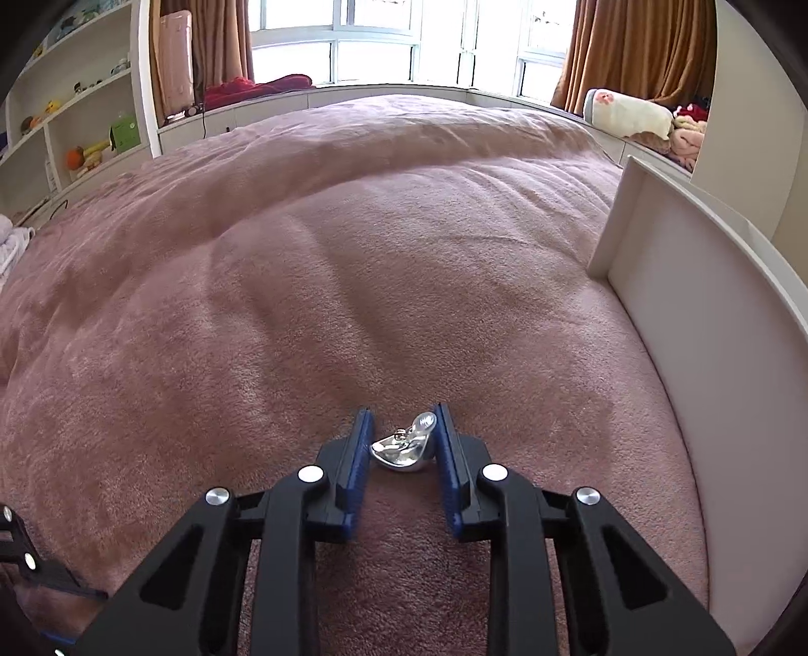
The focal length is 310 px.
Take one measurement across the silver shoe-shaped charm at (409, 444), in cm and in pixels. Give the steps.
Real span ≈ 1.7 cm
Opposite edges: (399, 428), (422, 466)
Apparent span = √((422 - 399)² + (466 - 428)²) = 44 px
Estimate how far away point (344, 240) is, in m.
0.17
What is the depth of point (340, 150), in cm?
24.9
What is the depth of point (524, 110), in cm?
46.2
